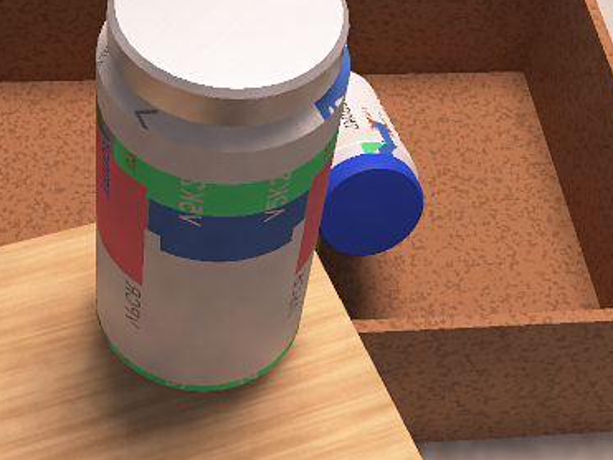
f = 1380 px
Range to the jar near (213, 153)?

Looks like 375 millimeters.

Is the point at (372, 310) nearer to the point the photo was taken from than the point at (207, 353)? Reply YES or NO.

NO

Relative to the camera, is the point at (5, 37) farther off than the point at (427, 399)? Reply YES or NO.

YES

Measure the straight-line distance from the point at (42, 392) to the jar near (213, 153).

Best guess: 139 millimeters.

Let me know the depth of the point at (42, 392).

That's 471 millimeters.

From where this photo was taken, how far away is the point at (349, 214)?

Estimated at 774 millimeters.

